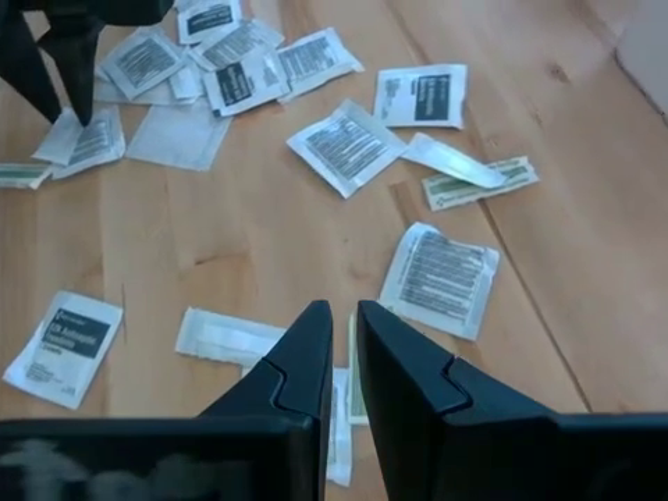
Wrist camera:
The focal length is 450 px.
Is point column 95, row 457 more remote from the camera than point column 468, row 343? Return JSON.
Answer: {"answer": false}
Is point column 301, row 302 more remote from the camera than point column 113, row 113? Return JSON.
Answer: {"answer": false}
Is point column 344, row 414 more remote from the camera than point column 394, row 38? Return JSON.
Answer: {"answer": false}
Need depth of point column 444, row 266 from the camera. Report lengths in cm. Return JSON.
Answer: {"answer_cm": 23.9}
Please give distance of point column 344, row 414 from point column 301, row 302. Report lengths in cm. Return JSON.
Answer: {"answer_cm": 6.1}
